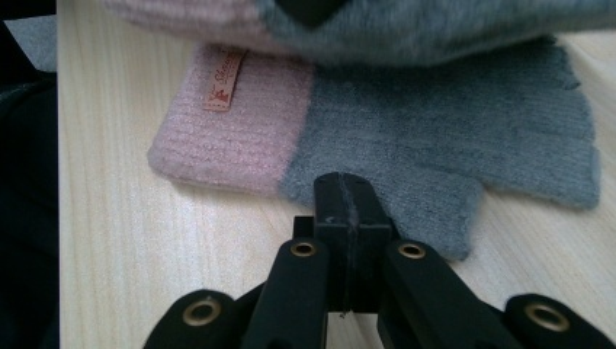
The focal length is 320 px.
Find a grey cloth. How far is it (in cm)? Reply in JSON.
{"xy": [469, 122], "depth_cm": 10.6}
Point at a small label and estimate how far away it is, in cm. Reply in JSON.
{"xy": [223, 76], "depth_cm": 13.6}
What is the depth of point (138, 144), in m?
0.140
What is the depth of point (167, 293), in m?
0.110
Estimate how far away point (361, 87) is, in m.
0.122
